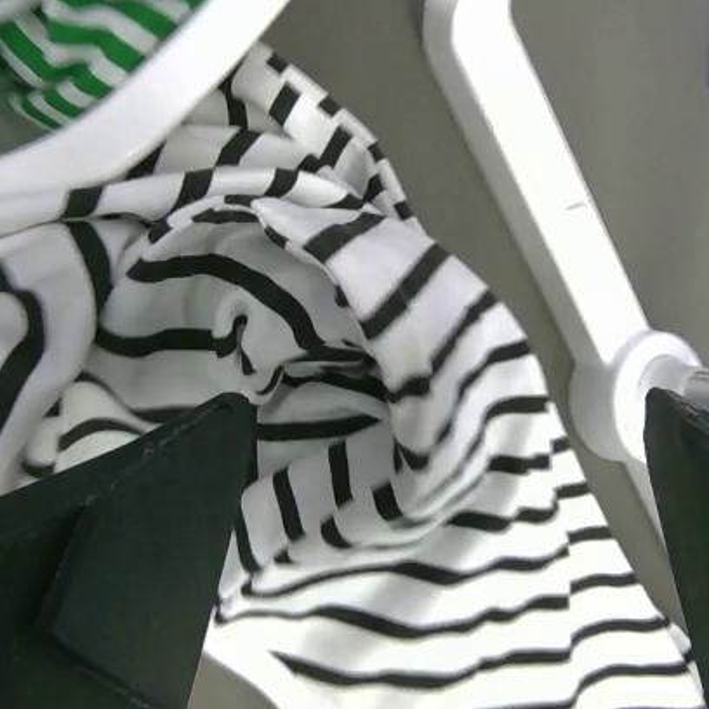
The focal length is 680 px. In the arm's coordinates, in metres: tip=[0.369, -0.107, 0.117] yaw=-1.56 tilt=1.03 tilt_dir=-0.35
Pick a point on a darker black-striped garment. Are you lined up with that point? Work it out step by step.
Darker black-striped garment: at (424, 562)
Where the gripper would land if it went straight down: (437, 407)
Error right in the image ≈ 0.022 m
Error up in the image ≈ -0.050 m
Image right, in the arm's axes = (cos(yaw), sin(yaw)) = (cos(-1.56), sin(-1.56)) = (0.011, -1.000)
Image up, in the arm's axes = (-sin(yaw), cos(yaw)) = (1.000, 0.011)
Move = error right × image right + error up × image up = 0.022 × (0.011, -1.000) + (-0.050) × (1.000, 0.011) = (-0.050, -0.023) m
Goal = tip + move = (0.369, -0.107) + (-0.050, -0.023) = (0.319, -0.130) m
Distance to move = √((-0.050)² + (-0.023)²) = 0.055 m
Lined up (within 0.02 m)? 0.055 ≥ 0.02, so no
